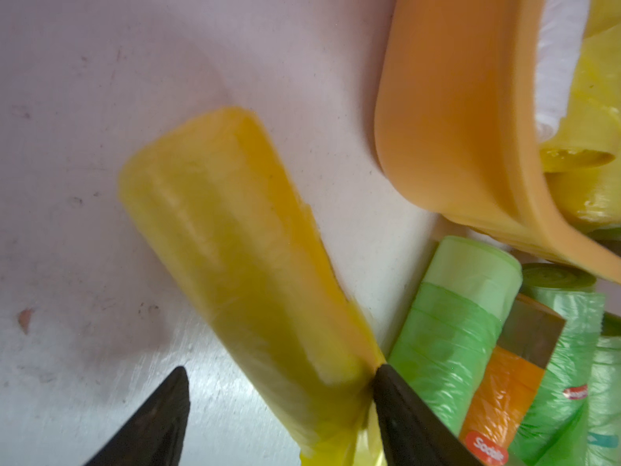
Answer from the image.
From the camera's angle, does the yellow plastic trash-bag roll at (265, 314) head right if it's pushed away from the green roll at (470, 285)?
No
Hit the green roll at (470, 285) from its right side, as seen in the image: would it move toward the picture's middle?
Yes
